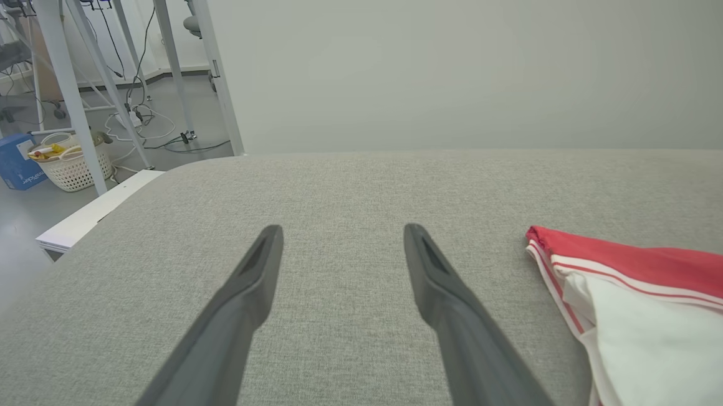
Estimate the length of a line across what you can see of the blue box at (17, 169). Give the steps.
Physical span ~ 23.8 cm
Edges: (6, 136), (24, 190)
Span in pixels = sqrt((24 - 6)**2 + (190 - 136)**2) = 57 px
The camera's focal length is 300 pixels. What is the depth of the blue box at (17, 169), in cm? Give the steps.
Depth = focal length * physical span / span in pixels = 300 * 23.8 / 57 = 125.3 cm
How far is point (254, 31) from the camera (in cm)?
59.3
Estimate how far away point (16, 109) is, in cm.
220.4
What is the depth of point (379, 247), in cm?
26.7
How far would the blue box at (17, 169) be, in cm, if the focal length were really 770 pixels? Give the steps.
Depth = focal length * physical span / span in pixels = 770 * 23.8 / 57 = 321.5 cm
